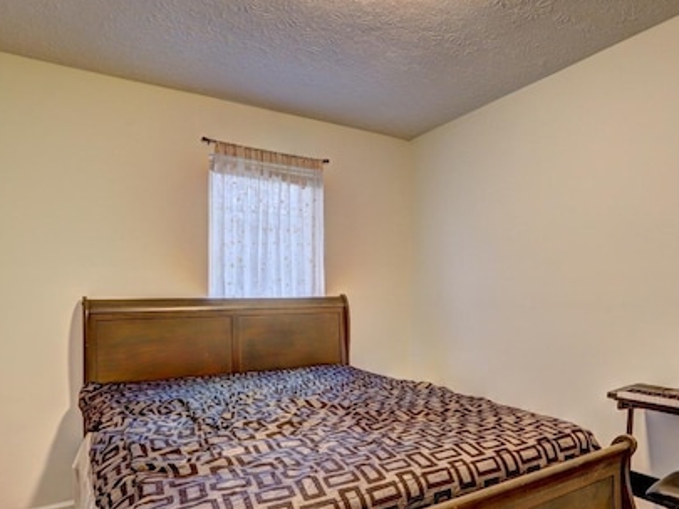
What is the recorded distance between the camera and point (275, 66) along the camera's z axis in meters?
3.04

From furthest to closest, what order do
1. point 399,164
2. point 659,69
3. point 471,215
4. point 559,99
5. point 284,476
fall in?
point 399,164
point 471,215
point 559,99
point 659,69
point 284,476

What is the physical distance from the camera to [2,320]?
9.85ft

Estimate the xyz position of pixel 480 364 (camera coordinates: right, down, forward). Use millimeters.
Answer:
(1037, 806, 3462)

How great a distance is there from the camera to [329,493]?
1344 millimetres

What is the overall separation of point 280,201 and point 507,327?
1.84 metres

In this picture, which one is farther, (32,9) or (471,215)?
(471,215)

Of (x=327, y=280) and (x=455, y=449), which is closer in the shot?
(x=455, y=449)

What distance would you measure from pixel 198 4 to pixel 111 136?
1.22 m

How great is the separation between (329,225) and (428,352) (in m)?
1.32

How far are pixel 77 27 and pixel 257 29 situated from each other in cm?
89

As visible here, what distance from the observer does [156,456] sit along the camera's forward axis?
1.71m

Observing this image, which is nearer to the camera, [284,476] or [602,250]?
[284,476]

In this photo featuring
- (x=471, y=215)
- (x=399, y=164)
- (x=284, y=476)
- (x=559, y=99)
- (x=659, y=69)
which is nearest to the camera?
(x=284, y=476)

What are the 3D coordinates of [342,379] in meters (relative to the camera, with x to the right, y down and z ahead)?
(0.03, 0.78, 3.06)

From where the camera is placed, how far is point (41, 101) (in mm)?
3167

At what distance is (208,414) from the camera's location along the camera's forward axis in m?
2.27

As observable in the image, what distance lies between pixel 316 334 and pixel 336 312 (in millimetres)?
239

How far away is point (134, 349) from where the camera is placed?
318 centimetres

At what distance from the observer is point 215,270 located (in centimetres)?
347

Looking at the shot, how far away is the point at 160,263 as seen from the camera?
3399 millimetres

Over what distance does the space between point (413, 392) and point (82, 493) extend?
1642 millimetres

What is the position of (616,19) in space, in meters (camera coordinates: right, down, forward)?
(1.36, -1.15, 2.35)
